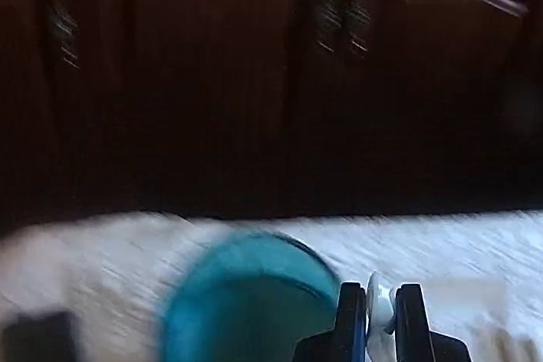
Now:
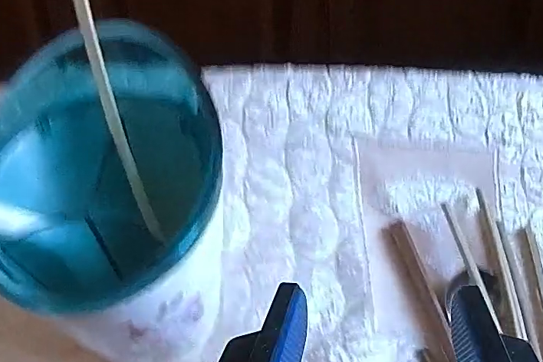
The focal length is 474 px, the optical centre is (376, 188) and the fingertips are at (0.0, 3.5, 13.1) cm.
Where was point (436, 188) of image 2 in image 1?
[459, 310]
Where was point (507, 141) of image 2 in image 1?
[511, 270]
